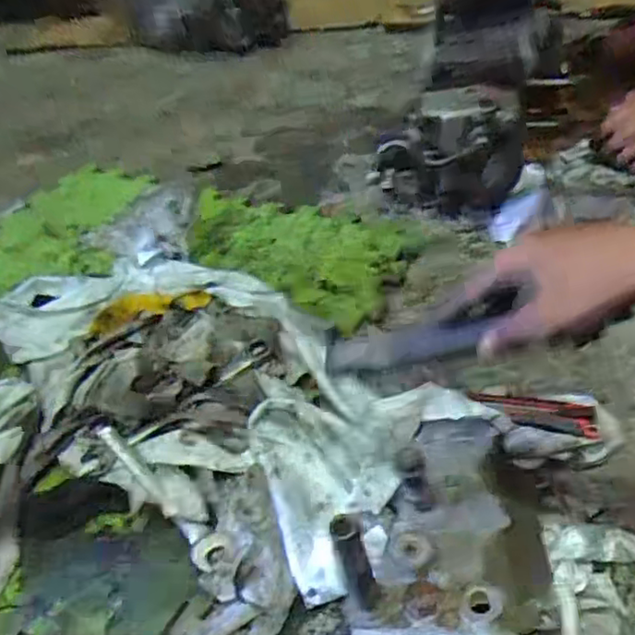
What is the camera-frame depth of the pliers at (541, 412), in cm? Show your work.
Edges: (469, 398), (596, 417)
True size parallel to the image plane ≈ 12.1 cm
Apparent size = √((596 - 469)² + (417 - 398)²) = 128 px
Focal length ≈ 630 px
Distance = focal length × true size / apparent size = 630 × 12.1 / 128 = 59.6 cm
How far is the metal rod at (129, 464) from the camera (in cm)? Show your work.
Edges: (100, 426), (162, 500)
True size parallel to the image plane ≈ 9.0 cm
Apparent size = √((162 - 100)² + (500 - 426)²) = 97 px
Distance = focal length × true size / apparent size = 630 × 9.0 / 97 = 58.5 cm
